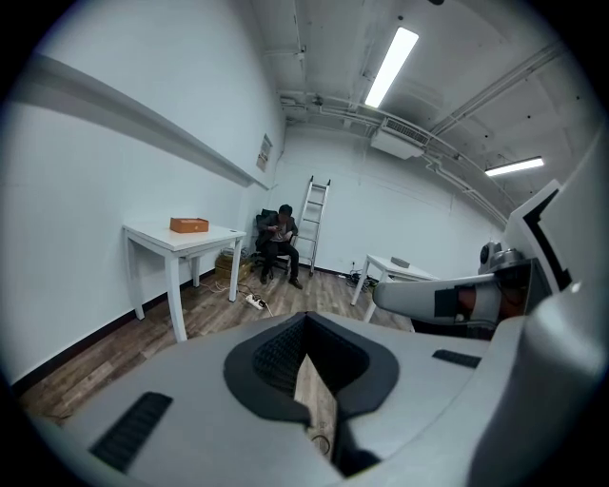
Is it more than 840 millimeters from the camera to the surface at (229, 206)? Yes
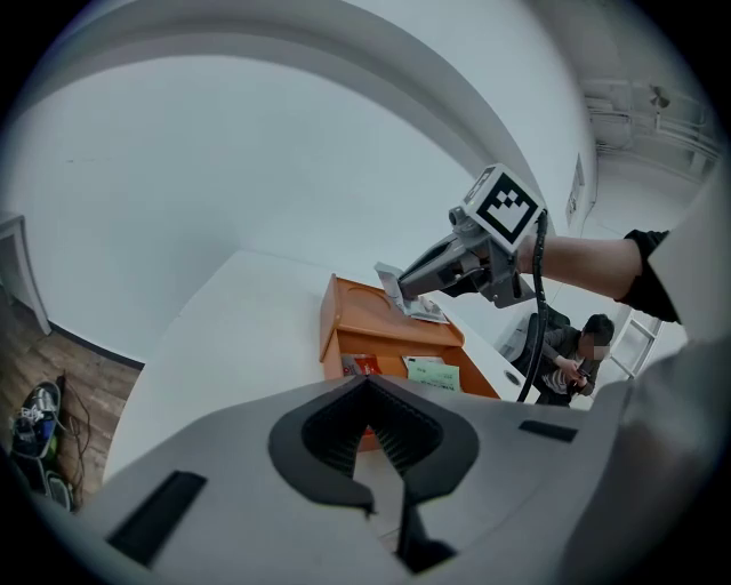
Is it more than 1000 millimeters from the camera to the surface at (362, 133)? No
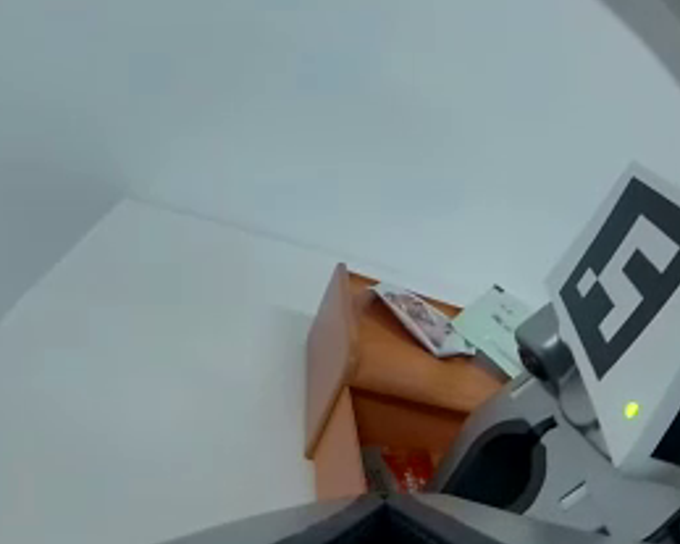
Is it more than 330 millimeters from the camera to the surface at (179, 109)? Yes
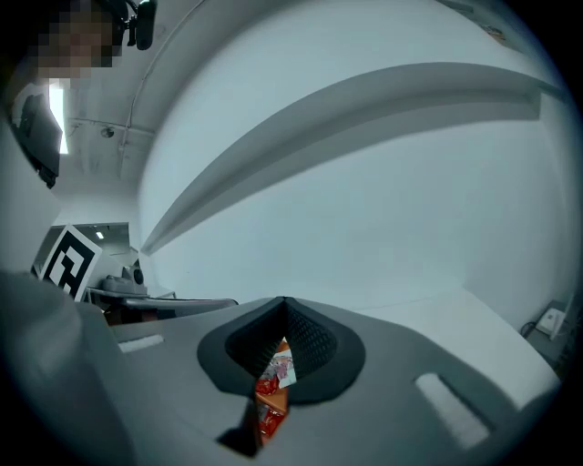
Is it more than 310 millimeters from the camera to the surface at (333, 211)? Yes
